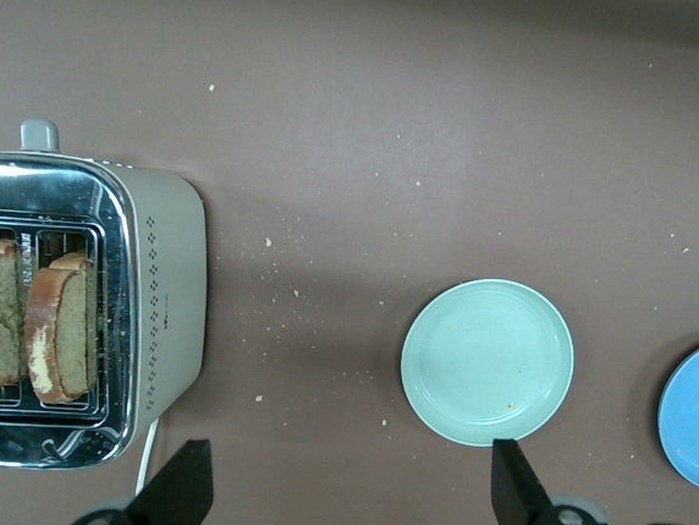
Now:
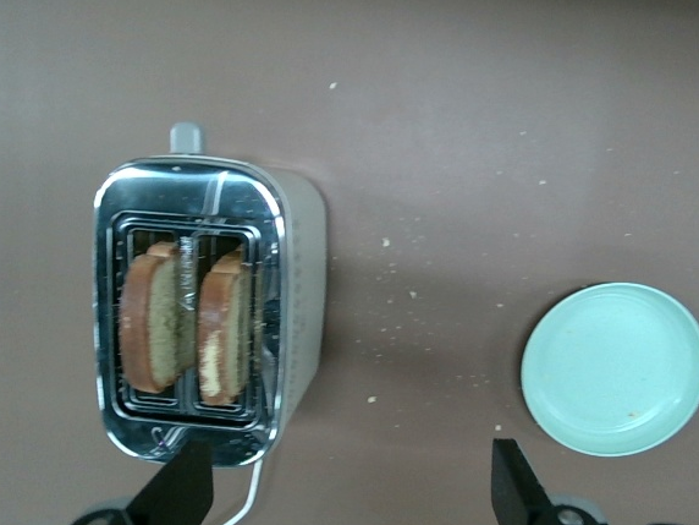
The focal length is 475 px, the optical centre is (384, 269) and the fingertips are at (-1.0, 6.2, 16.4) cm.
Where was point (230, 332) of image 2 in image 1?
[65, 328]
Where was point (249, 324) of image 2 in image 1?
[97, 321]
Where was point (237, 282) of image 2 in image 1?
[77, 278]
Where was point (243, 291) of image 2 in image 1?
[88, 288]
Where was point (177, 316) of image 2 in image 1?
[19, 314]
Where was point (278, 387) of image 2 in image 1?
[129, 383]
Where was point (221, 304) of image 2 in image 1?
[51, 299]
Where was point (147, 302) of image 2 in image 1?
out of view
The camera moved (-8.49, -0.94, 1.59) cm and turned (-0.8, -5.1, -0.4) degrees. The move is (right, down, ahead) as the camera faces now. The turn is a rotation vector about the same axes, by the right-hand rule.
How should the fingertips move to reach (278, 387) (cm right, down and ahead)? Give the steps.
In image 1: (129, 383)
Lens distortion: small
Without the rotation = (129, 383) rotated by (0.8, 5.1, 0.4) degrees = (181, 370)
Shift in x = 181 - 278 = -97 px
Pixels from centre = 181 - 384 = -203 px
Depth = (focal length * move right - pixels from centre * move ahead) / shift = (475 * (-8.49) - (-203) * 1.59) / (-97) = (-4032.75 - (-322.77)) / (-97) = -3709.98 / (-97) = 38.2 cm
Right of the camera = (x - centre x) * depth / focal length = (278 - 384) * 38.2 / 475 = -8.5 cm
Down from the camera = (y - centre y) * depth / focal length = (387 - 269) * 38.2 / 475 = 9.5 cm
From the fingertips = (right, down, depth) - fingertips = (-8.5, 9.5, 38.2) - (-1.0, 6.2, 16.4) = (-7.5, 3.3, 21.8) cm
Between the fingers? no
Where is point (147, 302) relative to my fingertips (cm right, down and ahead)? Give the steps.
In image 1: out of view, so can't triangulate
Depth by eye: about 31.8 cm
Right of the camera = (x - centre x) * depth / focal length = (147 - 384) * 31.8 / 475 = -15.9 cm
Down from the camera = (y - centre y) * depth / focal length = (302 - 269) * 31.8 / 475 = 2.2 cm
From the fingertips = (right, down, depth) - fingertips = (-15.9, 2.2, 31.8) - (-1.0, 6.2, 16.4) = (-14.9, -4.0, 15.4) cm
Between the fingers? no
